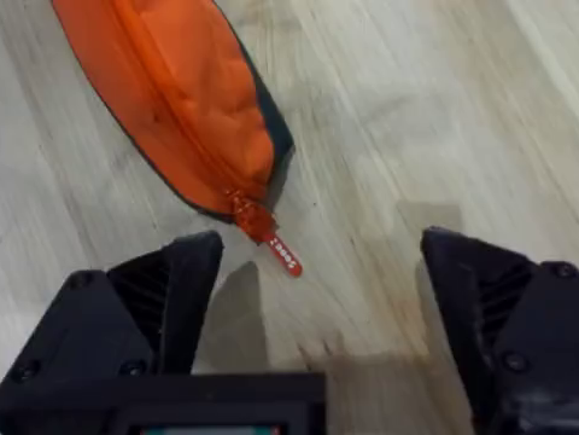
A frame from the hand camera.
Operator: Give the depth of point x=478, y=226 relative to the camera.
A: 860 mm B: 267 mm C: 394 mm D: 582 mm
Robot: B
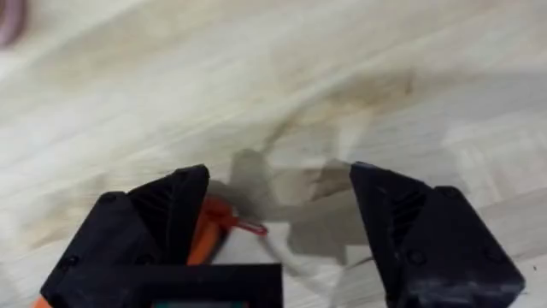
Operator: Give the depth of point x=23, y=263 relative to the camera.
A: 322 mm B: 150 mm C: 70 mm D: 693 mm
Robot: A
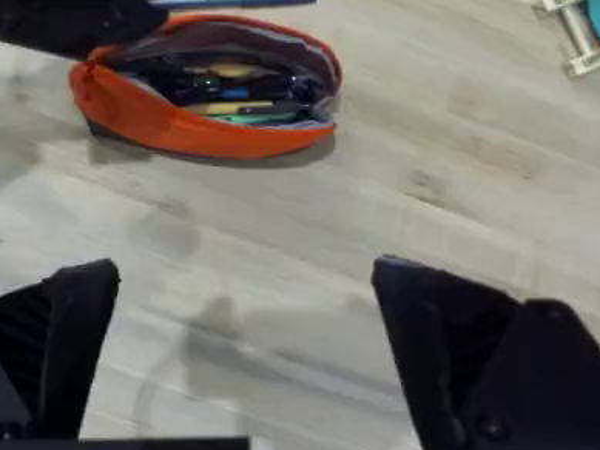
Operator: Give the depth of point x=552, y=275 relative to the camera.
A: 2462 mm B: 263 mm C: 1168 mm D: 555 mm
Robot: D
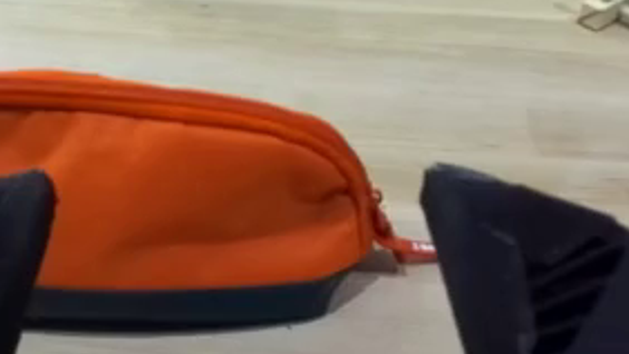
Operator: Give the depth of point x=473, y=30 relative to the camera.
A: 1296 mm B: 828 mm C: 530 mm D: 338 mm
Robot: C
